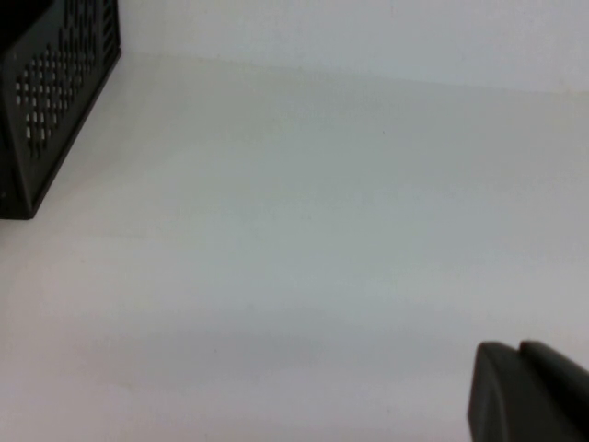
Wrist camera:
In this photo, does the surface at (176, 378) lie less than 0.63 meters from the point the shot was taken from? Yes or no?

Yes

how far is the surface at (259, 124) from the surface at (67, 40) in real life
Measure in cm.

Somewhere around 16.0 centimeters.

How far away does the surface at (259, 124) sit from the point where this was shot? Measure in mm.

Close to 483 millimeters.

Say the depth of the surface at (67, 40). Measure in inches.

Around 16.1 inches.

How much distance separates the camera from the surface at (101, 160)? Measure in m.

Around 0.414 meters.

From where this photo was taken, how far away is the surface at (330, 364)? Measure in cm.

29.6 centimeters.

